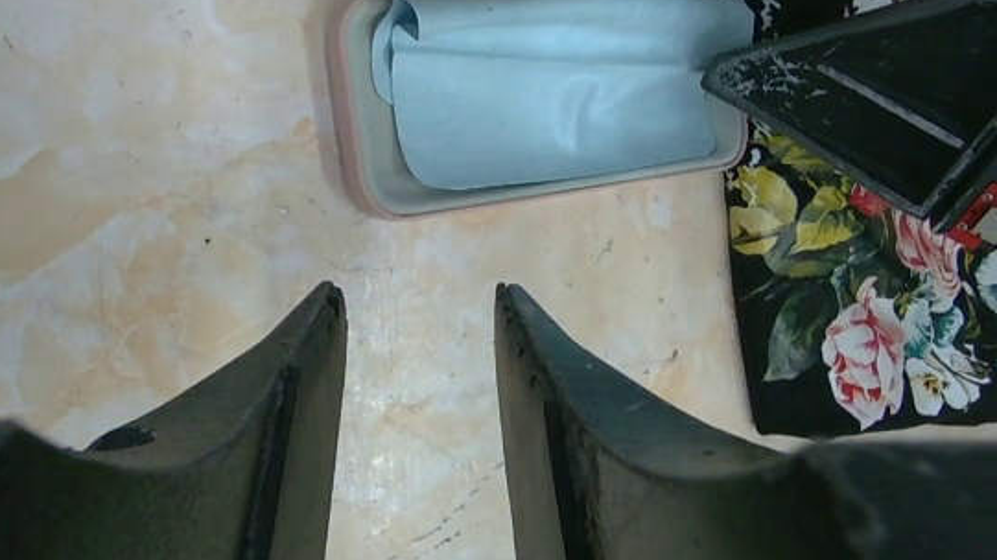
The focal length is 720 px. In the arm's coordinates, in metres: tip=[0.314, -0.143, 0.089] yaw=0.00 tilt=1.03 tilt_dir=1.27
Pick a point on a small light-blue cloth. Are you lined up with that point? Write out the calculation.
Small light-blue cloth: at (511, 89)
Where the gripper would land if lowered vertically: (317, 296)
Error right in the image ~ 0.064 m
Error up in the image ~ 0.067 m
Image right, in the arm's axes = (cos(yaw), sin(yaw)) = (cos(0.00), sin(0.00)) = (1.000, 0.000)
Image up, in the arm's axes = (-sin(yaw), cos(yaw)) = (0.000, 1.000)
Move = error right * image right + error up * image up = 0.064 * (1.000, 0.000) + 0.067 * (0.000, 1.000) = (0.064, 0.067) m
New position = tip + move = (0.314, -0.143) + (0.064, 0.067) = (0.378, -0.076) m
Distance to move = sqrt(0.064**2 + 0.067**2) = 0.093 m
Lined up (within 0.02 m)? 0.093 >= 0.02, so no
